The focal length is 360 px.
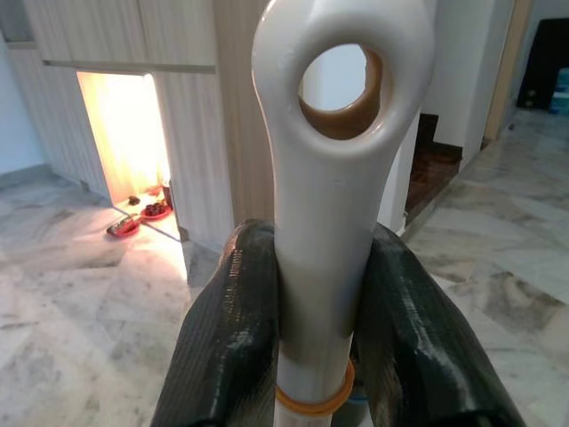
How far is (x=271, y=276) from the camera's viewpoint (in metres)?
0.070

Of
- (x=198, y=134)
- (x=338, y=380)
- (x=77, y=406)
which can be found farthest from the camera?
(x=198, y=134)

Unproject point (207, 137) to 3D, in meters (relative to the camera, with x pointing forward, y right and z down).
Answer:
(1.211, -0.271, -0.251)

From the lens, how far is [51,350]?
107.8cm

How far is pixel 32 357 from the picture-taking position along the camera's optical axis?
1060 mm

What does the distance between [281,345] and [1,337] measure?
141.8cm

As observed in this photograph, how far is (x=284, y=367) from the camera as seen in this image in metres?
0.092

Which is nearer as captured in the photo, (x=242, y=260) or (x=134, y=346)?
(x=242, y=260)

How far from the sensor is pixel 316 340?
0.273 feet

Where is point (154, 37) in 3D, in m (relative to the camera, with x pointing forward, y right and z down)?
(1.192, -0.445, -0.578)

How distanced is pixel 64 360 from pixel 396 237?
4.109 ft

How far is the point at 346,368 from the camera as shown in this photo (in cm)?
9.7

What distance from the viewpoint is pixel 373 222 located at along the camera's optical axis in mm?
73

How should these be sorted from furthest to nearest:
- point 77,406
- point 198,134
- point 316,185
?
point 198,134
point 77,406
point 316,185

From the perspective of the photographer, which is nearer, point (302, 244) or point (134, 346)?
point (302, 244)

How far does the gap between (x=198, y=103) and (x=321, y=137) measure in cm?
120.2

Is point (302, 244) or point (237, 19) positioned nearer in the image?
point (302, 244)

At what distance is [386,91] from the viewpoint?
6.1 cm

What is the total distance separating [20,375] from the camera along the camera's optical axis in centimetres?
100.8

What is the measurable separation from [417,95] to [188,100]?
1.246 m

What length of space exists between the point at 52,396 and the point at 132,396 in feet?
0.695

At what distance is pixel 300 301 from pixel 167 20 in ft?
4.163

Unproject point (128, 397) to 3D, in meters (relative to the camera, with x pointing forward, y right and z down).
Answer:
(0.944, -0.421, 0.487)
